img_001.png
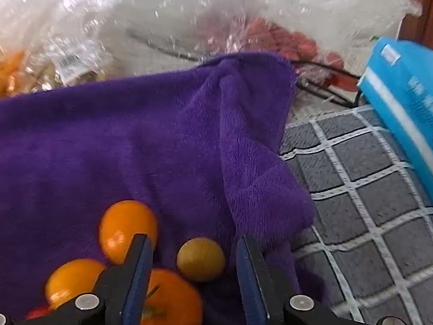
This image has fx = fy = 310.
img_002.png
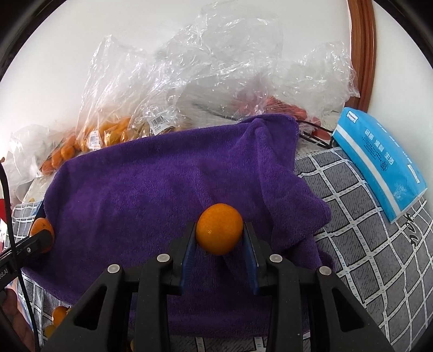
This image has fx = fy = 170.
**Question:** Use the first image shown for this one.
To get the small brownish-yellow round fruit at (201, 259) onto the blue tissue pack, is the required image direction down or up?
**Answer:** Up.

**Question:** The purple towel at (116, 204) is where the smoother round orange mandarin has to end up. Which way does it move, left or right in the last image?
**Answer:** Left.

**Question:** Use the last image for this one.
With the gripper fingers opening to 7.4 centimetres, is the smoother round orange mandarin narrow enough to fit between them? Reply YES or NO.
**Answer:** YES.

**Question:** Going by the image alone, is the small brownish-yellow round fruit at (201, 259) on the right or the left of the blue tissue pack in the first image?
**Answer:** Left.

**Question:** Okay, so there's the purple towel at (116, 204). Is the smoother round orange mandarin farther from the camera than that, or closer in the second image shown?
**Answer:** Closer.

